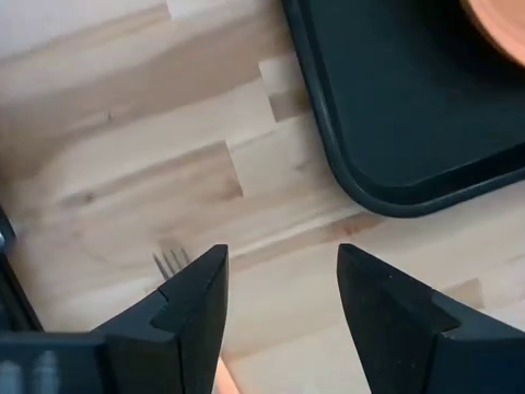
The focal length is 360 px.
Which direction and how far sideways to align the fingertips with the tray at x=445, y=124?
The left/right displacement of the tray at x=445, y=124 relative to the tool tip is 5.4 inches right.
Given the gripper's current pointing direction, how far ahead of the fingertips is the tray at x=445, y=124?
The forward offset of the tray at x=445, y=124 from the gripper's fingertips along the tool axis is 7.2 inches.
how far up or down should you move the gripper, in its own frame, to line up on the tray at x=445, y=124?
From the hand camera's perspective, the tray at x=445, y=124 is offset from the gripper centerline by 0.7 inches up.
